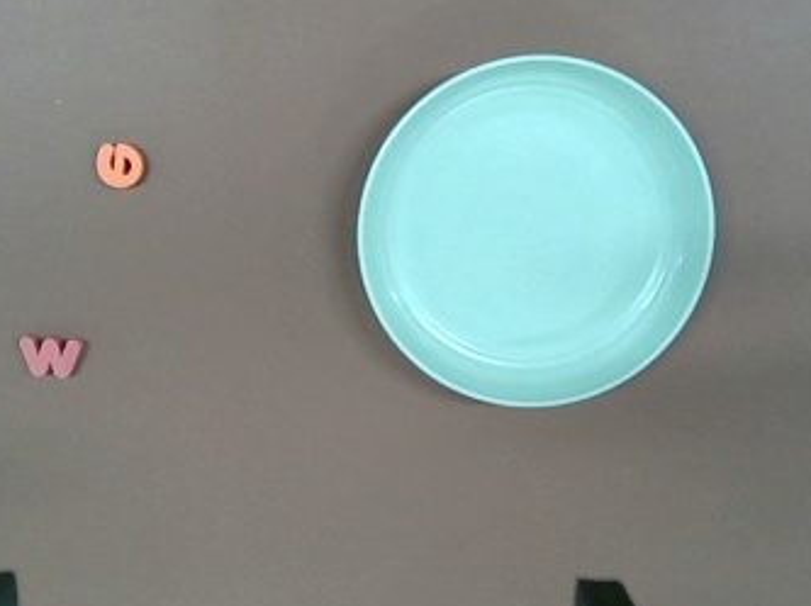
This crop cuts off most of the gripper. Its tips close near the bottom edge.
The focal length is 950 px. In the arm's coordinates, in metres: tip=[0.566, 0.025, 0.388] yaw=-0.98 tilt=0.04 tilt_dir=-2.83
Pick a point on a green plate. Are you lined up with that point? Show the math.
Green plate: pixel (539, 229)
Where the gripper would land: (349, 255)
Offset right in the image: about 0.110 m
Offset up in the image: about 0.014 m
Image right, in the arm's axes = (cos(yaw), sin(yaw)) = (cos(-0.98), sin(-0.98)) = (0.557, -0.830)
Image up, in the arm's axes = (-sin(yaw), cos(yaw)) = (0.830, 0.557)
Move = offset right * image right + offset up * image up = 0.110 * (0.557, -0.830) + 0.014 * (0.830, 0.557) = (0.073, -0.084) m
New position = tip + move = (0.566, 0.025) + (0.073, -0.084) = (0.639, -0.059) m
Length of the move = sqrt(0.073^2 + (-0.084)^2) = 0.111 m
Lined up (within 0.02 m)? 0.111 >= 0.02, so no
